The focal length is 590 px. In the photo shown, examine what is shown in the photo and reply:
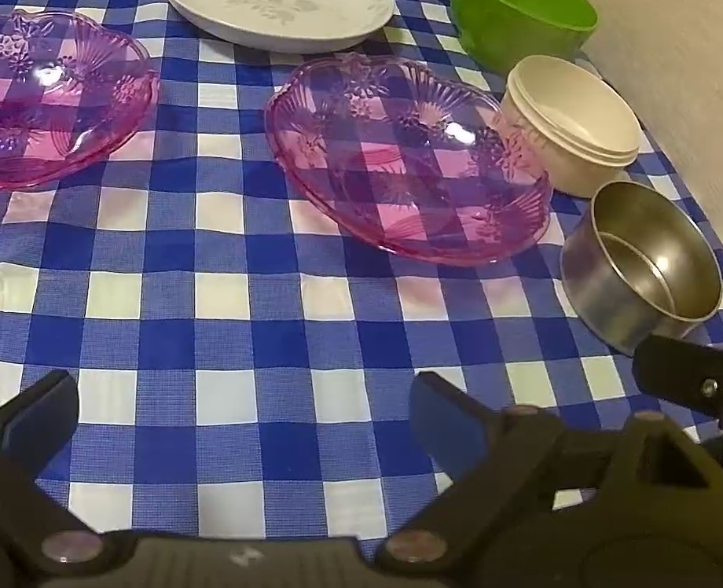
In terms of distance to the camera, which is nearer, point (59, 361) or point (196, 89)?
point (59, 361)

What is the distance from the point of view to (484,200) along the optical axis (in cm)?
38.5

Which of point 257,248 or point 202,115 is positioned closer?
point 257,248

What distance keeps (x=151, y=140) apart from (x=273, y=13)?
0.618 ft

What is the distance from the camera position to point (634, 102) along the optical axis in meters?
0.55

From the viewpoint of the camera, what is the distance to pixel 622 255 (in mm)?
398

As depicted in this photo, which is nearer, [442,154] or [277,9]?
[442,154]

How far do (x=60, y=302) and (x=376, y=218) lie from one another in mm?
188

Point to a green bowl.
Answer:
(520, 5)

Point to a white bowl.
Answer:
(569,123)

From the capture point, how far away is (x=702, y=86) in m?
0.46

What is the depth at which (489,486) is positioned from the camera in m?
0.08

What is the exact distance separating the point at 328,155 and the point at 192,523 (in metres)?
0.24

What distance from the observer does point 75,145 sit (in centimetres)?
32.3

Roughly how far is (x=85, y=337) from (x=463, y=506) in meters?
0.23

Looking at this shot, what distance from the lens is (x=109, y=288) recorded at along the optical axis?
0.904ft

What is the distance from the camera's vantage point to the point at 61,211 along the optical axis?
0.29 meters

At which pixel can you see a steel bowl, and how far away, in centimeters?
(641,263), 40.0 centimeters

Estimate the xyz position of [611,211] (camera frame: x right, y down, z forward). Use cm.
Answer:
(17.9, -5.3, 38.4)

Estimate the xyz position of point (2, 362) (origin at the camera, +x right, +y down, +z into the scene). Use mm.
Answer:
(-165, 36, 235)
